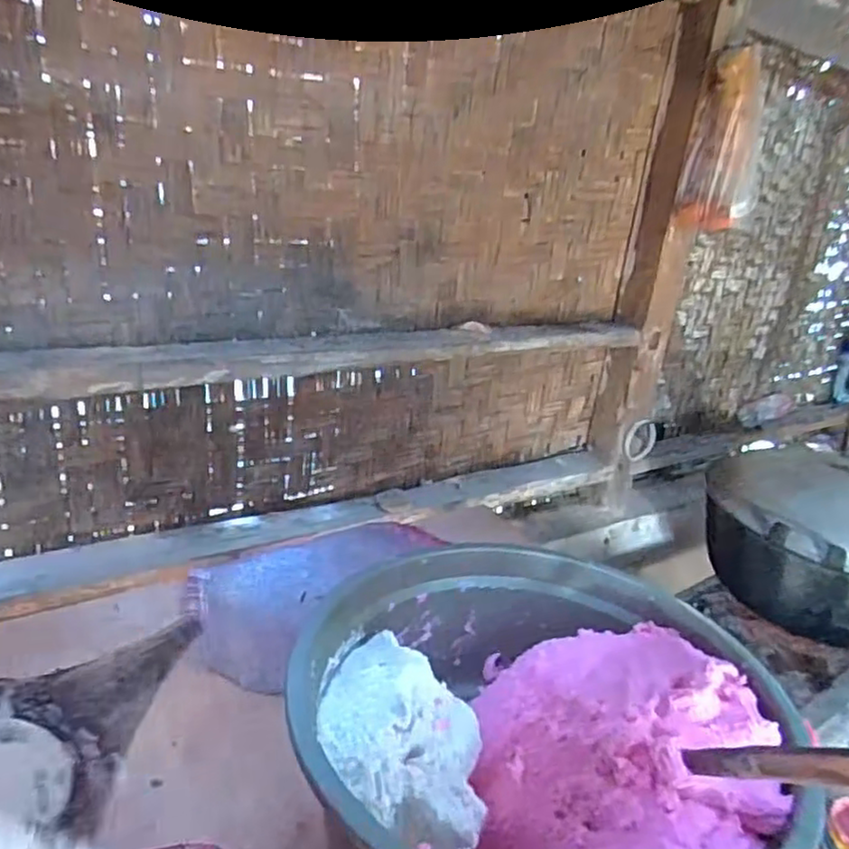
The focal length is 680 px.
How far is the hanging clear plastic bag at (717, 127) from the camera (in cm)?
115.9
